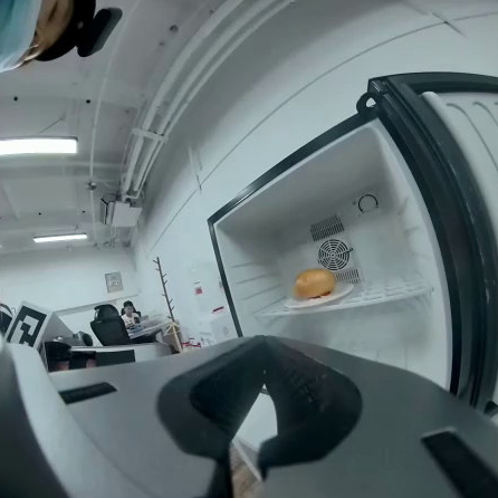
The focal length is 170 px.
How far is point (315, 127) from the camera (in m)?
0.84
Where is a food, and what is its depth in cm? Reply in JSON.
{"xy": [314, 284], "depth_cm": 33.0}
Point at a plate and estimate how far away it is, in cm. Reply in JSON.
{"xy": [299, 304], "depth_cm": 32.7}
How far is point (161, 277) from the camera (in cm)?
217.1
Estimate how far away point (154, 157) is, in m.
1.67
